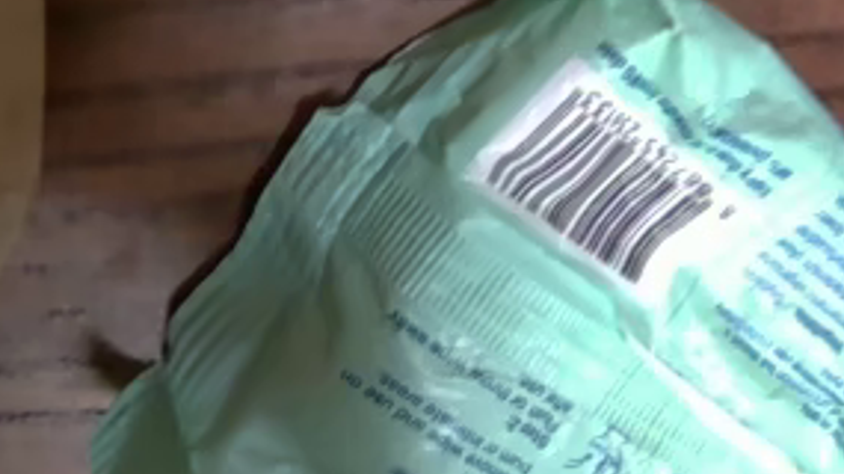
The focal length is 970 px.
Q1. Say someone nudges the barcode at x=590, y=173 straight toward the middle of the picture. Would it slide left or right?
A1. left

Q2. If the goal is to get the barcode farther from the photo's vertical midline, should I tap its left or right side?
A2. left

